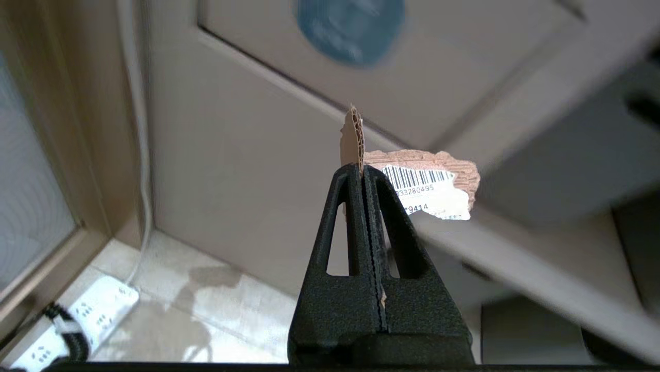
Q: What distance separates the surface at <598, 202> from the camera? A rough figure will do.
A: 52 cm
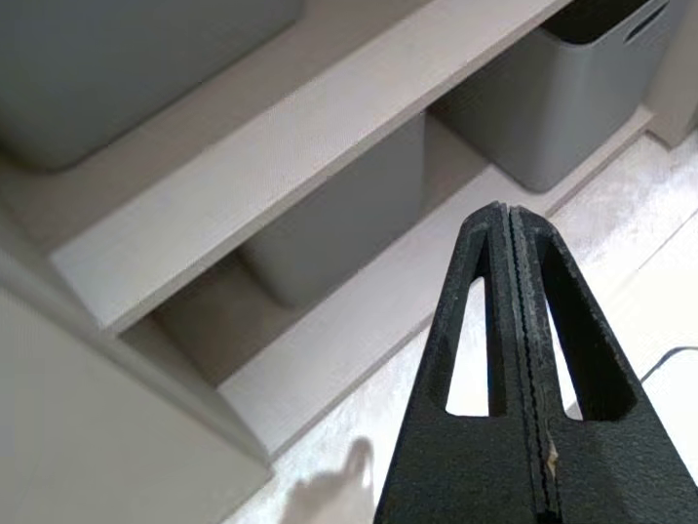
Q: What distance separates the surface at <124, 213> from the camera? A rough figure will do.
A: 46 cm
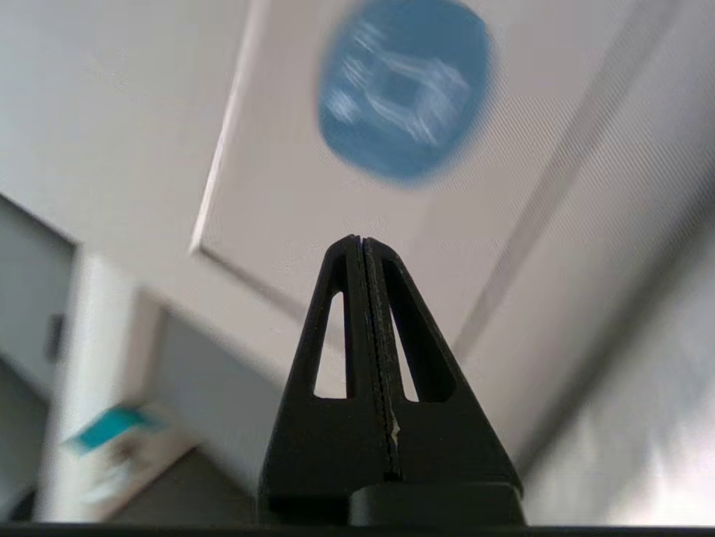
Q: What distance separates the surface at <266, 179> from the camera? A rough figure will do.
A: 33 cm
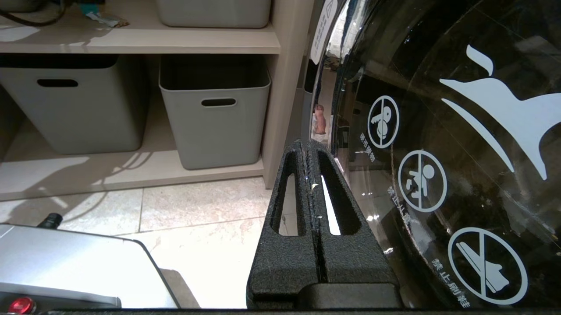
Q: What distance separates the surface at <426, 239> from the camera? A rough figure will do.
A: 25 cm
